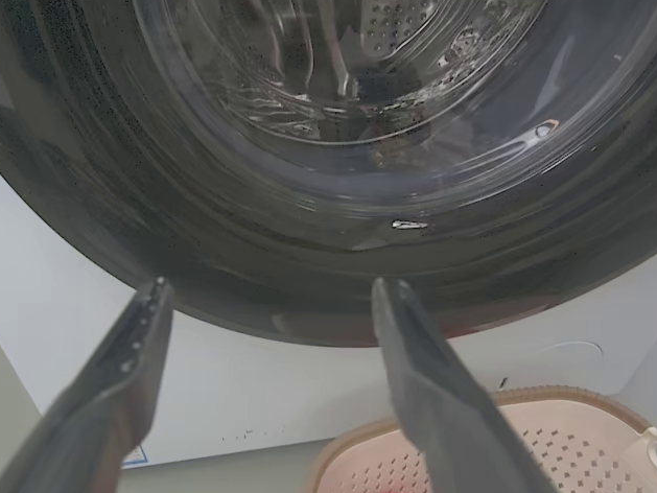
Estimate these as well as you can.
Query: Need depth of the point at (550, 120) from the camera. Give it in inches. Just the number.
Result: 13.8
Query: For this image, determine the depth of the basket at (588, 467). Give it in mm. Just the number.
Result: 490
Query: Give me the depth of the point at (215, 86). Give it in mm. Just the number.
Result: 309
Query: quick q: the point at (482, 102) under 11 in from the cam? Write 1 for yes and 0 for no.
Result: 0
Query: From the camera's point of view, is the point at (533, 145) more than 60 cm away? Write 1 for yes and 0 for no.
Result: 0
